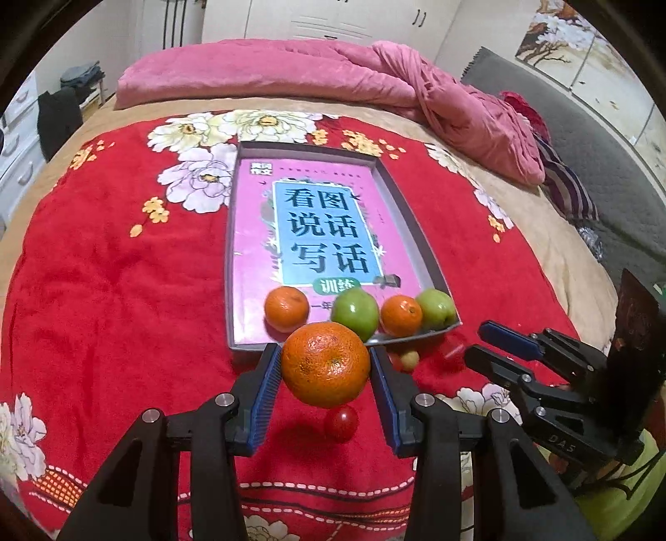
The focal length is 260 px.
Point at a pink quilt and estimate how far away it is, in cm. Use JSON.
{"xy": [442, 107], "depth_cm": 55.3}
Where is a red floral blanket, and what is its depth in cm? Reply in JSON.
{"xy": [114, 320], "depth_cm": 18.0}
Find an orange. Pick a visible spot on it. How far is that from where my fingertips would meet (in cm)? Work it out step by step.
Where the fingertips would meet: pixel (327, 351), depth ≈ 13.1 cm
Orange: pixel (324, 357), depth ≈ 10.6 cm
Forward = object depth − fingertip depth = 10.6 − 13.1 = -2.5 cm
Right of the fingertips ≈ -0.1 cm
Down from the fingertips ≈ -0.4 cm
Straight-line distance = √(forward² + right² + down²) = √((-2.5)² + (-0.1)² + (-0.4)²) = 2.5 cm
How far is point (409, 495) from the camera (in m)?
0.171
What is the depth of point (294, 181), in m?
0.342
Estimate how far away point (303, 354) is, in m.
0.108
